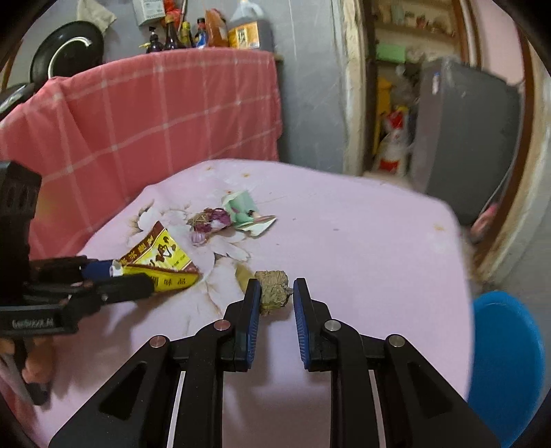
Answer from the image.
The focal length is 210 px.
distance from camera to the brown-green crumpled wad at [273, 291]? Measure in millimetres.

118 millimetres.

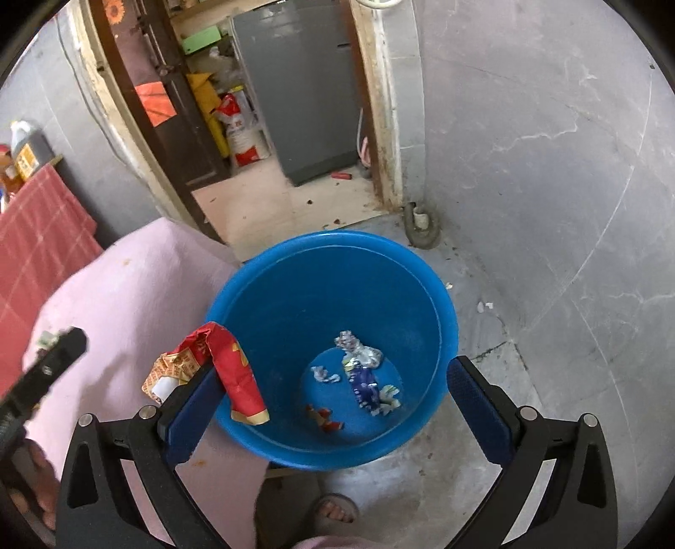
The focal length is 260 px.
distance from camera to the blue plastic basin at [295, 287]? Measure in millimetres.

364 millimetres.

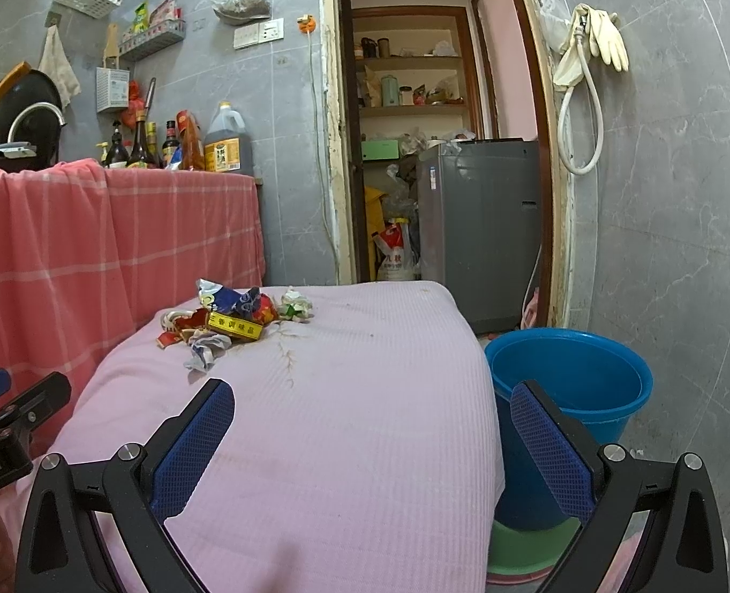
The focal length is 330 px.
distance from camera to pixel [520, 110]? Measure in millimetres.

1360 millimetres.

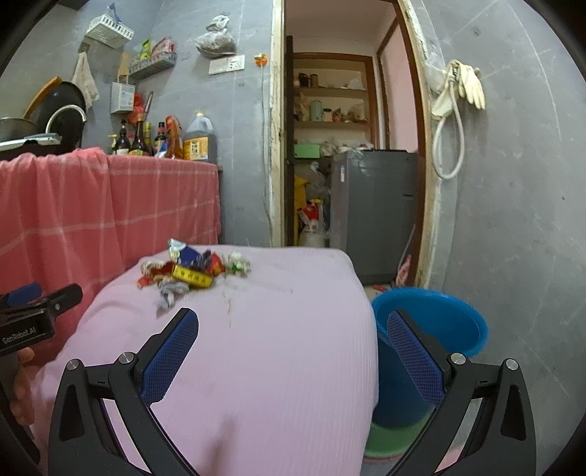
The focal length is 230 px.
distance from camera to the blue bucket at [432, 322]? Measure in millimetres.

462 millimetres.

